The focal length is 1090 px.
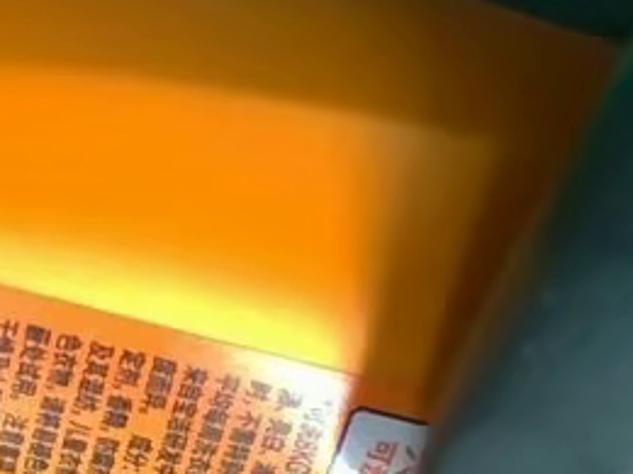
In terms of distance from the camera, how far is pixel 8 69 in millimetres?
79

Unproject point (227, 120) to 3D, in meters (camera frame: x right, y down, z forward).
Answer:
(-0.007, -0.009, 0.082)

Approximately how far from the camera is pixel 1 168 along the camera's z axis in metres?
0.078

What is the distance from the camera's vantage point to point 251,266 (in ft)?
0.266

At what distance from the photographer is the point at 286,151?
0.270 feet

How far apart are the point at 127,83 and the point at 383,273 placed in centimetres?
2.3

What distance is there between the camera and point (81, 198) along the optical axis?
79mm

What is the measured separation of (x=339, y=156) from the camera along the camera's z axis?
8.3 centimetres

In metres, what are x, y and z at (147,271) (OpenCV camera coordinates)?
(-0.012, 0.002, 0.080)

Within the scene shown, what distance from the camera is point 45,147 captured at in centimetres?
7.9

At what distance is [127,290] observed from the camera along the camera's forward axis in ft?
0.260

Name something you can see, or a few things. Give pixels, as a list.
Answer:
- printed back label (20, 470)
